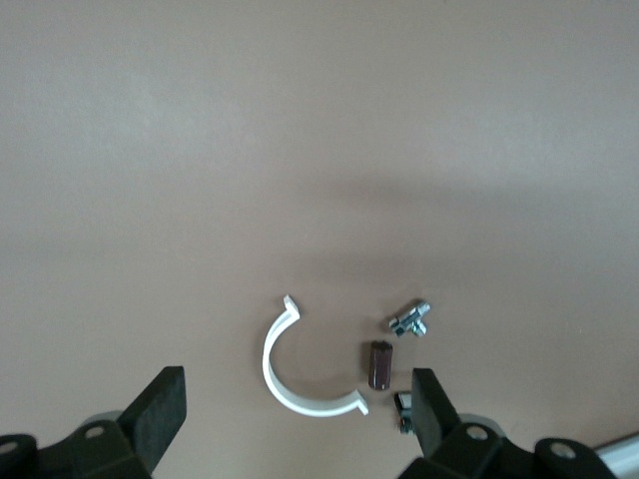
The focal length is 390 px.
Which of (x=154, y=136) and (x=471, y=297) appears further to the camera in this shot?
(x=471, y=297)

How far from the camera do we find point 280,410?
1.789 feet

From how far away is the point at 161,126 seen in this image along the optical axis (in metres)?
0.447

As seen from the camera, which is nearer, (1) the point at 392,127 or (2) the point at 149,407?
(2) the point at 149,407

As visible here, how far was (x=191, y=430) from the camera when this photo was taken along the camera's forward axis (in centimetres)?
54.0

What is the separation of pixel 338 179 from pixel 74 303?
0.369 m

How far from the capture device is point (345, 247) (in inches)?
19.72

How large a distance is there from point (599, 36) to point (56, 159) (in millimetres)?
667

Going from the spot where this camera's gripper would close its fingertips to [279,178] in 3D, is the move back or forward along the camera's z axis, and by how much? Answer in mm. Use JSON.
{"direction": "forward", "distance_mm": 309}

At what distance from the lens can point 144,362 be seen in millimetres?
511

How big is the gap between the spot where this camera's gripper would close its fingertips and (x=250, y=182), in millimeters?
345

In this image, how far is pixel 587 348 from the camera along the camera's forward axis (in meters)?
0.571

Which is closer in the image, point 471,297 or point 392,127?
point 392,127

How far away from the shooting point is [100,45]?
42.3 centimetres

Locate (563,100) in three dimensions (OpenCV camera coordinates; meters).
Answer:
(0.304, -0.181, 0.484)

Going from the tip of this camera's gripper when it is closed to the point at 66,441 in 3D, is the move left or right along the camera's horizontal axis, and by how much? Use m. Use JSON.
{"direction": "left", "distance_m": 0.059}

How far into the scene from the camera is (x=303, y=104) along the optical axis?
0.456 metres

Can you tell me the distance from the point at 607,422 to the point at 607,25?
575 millimetres

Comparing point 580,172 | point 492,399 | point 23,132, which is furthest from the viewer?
point 492,399

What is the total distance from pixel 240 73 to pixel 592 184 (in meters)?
0.475

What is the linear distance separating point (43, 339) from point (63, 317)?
0.041 meters

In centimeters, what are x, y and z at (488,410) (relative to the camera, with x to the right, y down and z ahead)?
(25.0, 25.2, 57.9)

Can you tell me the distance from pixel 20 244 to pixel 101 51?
0.816ft

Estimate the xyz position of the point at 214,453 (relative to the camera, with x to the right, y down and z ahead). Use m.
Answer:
(-0.156, 0.301, 0.551)

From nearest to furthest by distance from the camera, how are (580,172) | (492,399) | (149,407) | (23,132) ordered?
(149,407) → (23,132) → (580,172) → (492,399)

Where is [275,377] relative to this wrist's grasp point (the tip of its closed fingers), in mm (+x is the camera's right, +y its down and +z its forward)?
(-54, 120, 360)

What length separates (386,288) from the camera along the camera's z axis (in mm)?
519
